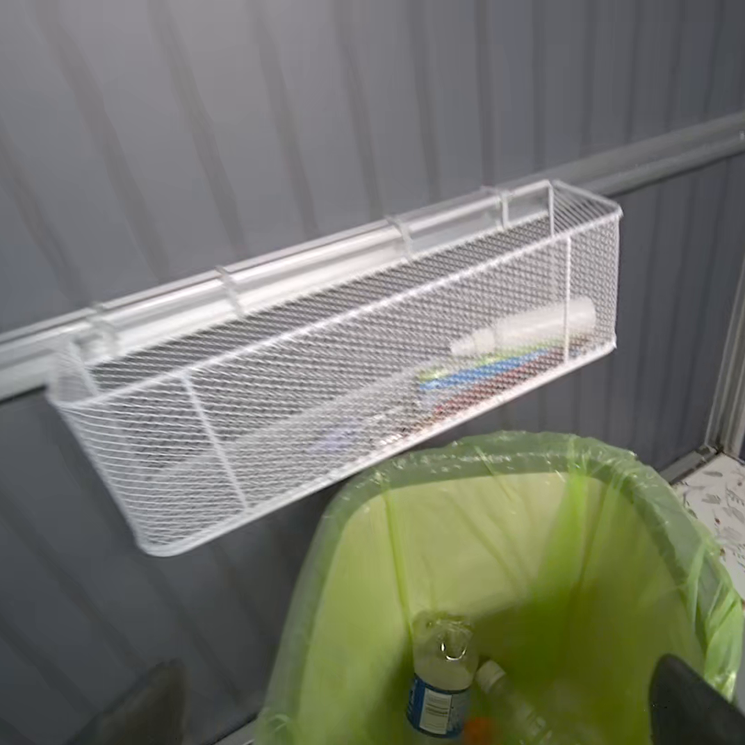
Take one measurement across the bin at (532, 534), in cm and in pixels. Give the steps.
Actual span ≈ 25.2 cm
Edge pixels: (285, 633), (741, 633)
Apparent span = 741 - 285 = 456 px
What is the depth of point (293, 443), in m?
0.302
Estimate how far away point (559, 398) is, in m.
0.594
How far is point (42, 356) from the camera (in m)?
0.308
